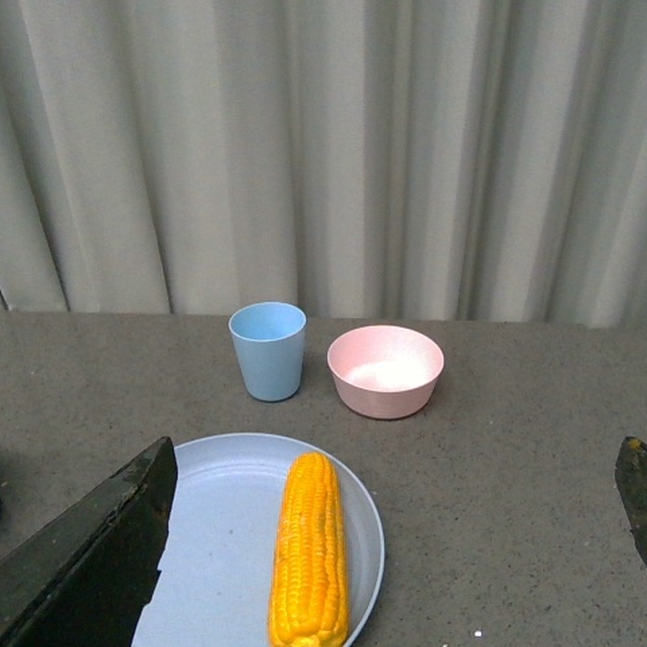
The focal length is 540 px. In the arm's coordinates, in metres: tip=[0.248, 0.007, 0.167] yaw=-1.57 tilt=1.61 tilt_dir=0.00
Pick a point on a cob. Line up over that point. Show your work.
Cob: at (309, 613)
Going straight down, the gripper lands: below the image
Offset right in the image ≈ -0.031 m
Offset up in the image ≈ 0.116 m
Image right, in the arm's axes = (cos(yaw), sin(yaw)) = (cos(-1.57), sin(-1.57)) = (0.001, -1.000)
Image up, in the arm's axes = (-sin(yaw), cos(yaw)) = (1.000, 0.001)
Move = offset right × image right + offset up × image up = -0.031 × (0.001, -1.000) + 0.116 × (1.000, 0.001) = (0.116, 0.031) m
New position = tip + move = (0.248, 0.007) + (0.116, 0.031) = (0.364, 0.038) m
Length of the move = √(0.116² + 0.031²) = 0.120 m
Lined up before the move (within 0.02 m)? 0.120 ≥ 0.02, so no
